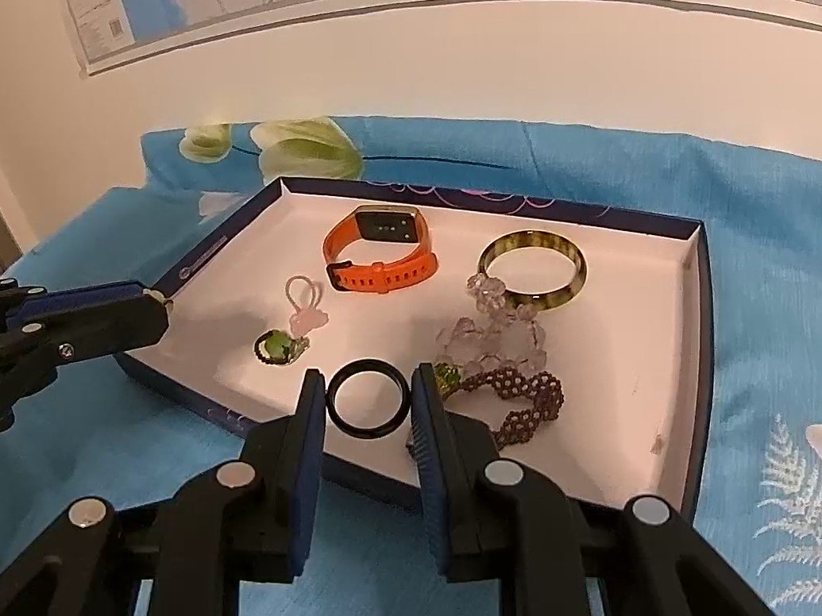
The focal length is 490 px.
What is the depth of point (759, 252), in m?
0.233
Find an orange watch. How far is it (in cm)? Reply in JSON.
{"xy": [395, 225], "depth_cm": 30.6}
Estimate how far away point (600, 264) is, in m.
0.253
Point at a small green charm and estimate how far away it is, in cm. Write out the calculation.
Position in the image: (275, 346)
Edge pixels: (255, 341), (302, 354)
Size in the image = sqrt((302 - 255)**2 + (354 - 341)**2) = 49 px
Real size ~ 2.6 cm
Depth = focal length * real size / size in the image = 490 * 2.6 / 49 = 26.0 cm
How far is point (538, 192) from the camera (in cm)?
32.8
